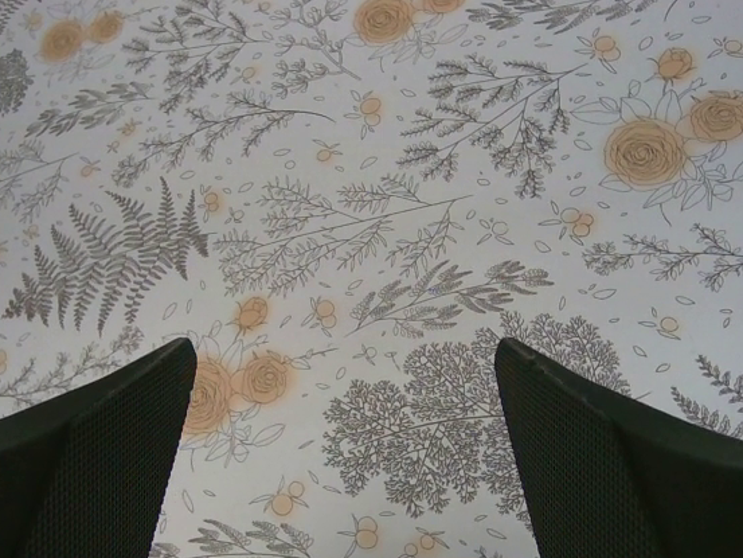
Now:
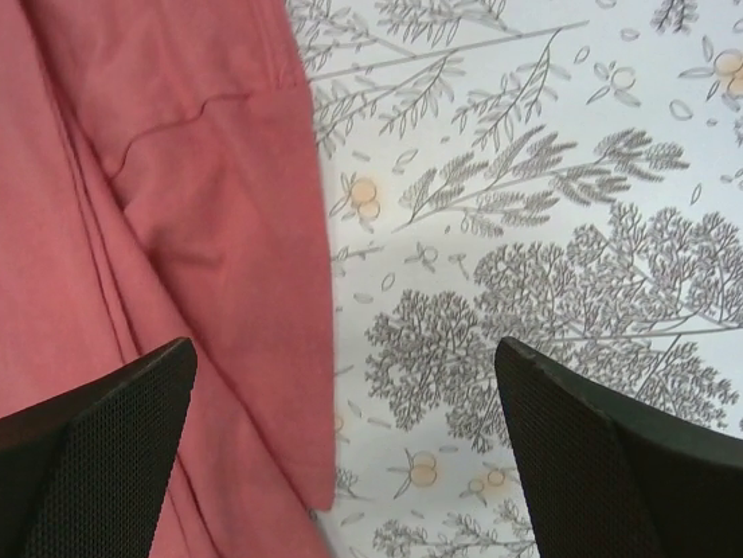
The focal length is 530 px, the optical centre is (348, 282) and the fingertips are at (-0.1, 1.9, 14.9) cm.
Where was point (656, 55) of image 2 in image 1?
[520, 213]
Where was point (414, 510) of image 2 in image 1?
out of view
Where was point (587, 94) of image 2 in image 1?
[476, 239]
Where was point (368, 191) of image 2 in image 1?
[328, 308]
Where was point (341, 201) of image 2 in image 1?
[310, 315]
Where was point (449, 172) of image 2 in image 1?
[384, 294]
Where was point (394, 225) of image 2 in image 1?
[346, 331]
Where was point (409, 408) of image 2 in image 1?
[355, 476]
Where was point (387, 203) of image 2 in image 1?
[341, 316]
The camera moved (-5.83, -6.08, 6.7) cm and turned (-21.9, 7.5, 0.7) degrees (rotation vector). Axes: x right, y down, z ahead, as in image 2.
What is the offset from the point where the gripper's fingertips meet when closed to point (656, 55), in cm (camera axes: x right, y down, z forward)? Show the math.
In image 1: (520, 213)
Lens distortion: small
With the camera's turn undone = (520, 213) rotated by (21.9, -7.5, -0.7) degrees = (461, -11)
Parallax in x = 461 - 656 = -195 px
Pixels from centre = 461 - 348 = 113 px
Depth = (focal length * move right - pixels from centre * move ahead) / parallax = (530 * (-5.83) - 113 * 6.7) / (-195) = (-3089.9 - 757.1) / (-195) = -3847 / (-195) = 19.7 cm
Right of the camera ≈ 11.6 cm
Down from the camera ≈ -8.6 cm
Offset = (right, down, depth) - fingertips = (11.6, -8.6, 19.7) - (-0.1, 1.9, 14.9) = (11.7, -10.5, 4.8) cm
Between the fingers? no
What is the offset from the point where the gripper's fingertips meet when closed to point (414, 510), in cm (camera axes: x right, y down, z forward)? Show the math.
In image 1: out of view, so can't triangulate
Depth by eye ≈ 22.5 cm
Right of the camera = (x - centre x) * depth / focal length = (414 - 348) * 22.5 / 530 = 2.8 cm
Down from the camera = (y - centre y) * depth / focal length = (510 - 282) * 22.5 / 530 = 9.7 cm
Offset = (right, down, depth) - fingertips = (2.8, 9.7, 22.5) - (-0.1, 1.9, 14.9) = (2.9, 7.8, 7.6) cm
Between the fingers? no
